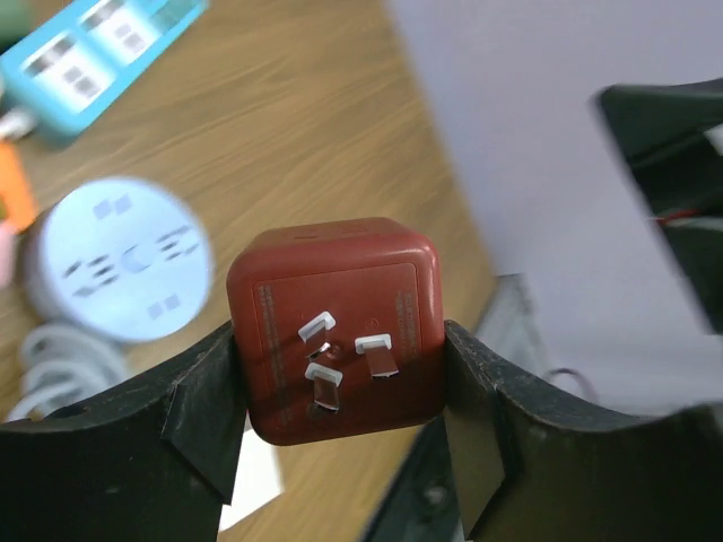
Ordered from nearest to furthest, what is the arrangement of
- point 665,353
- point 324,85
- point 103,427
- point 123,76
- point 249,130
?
point 103,427 < point 123,76 < point 249,130 < point 324,85 < point 665,353

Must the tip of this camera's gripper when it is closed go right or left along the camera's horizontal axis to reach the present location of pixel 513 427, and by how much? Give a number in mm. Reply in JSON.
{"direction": "right", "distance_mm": 31}

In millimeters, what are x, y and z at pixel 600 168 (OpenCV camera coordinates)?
(325, -150, 605)

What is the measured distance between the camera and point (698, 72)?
19.59 inches

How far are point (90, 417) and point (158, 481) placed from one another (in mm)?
17

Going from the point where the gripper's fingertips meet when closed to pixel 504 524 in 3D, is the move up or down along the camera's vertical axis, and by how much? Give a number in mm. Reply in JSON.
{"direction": "down", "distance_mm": 30}

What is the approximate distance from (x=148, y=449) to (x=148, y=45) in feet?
0.992

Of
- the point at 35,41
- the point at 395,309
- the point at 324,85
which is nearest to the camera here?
the point at 395,309

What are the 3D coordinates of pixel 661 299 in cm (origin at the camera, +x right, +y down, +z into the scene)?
(45.2, 3.4, 66.7)

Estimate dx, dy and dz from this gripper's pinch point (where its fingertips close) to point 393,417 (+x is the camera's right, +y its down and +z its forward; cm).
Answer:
(1.4, 2.3, -2.5)

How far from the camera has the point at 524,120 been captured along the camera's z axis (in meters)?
0.613

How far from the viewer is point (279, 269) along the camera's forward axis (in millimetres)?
113

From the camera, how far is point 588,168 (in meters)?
0.613

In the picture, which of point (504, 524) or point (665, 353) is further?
point (665, 353)

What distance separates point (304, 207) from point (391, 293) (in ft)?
1.047

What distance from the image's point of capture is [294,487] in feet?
1.214

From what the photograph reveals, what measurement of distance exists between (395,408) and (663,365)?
783mm

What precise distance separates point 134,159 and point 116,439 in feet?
0.950

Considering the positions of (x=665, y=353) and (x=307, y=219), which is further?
(x=665, y=353)

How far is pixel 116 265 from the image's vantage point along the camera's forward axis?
25.5 centimetres

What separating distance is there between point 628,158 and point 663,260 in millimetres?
459

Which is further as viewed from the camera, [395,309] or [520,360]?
[520,360]

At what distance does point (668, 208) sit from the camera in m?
0.263

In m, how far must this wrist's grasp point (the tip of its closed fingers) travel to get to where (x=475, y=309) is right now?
0.537

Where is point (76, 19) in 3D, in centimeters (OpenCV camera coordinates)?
(-17.0, -15.2, 25.8)

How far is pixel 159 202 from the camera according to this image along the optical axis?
0.285 m

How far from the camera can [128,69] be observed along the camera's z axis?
278 millimetres
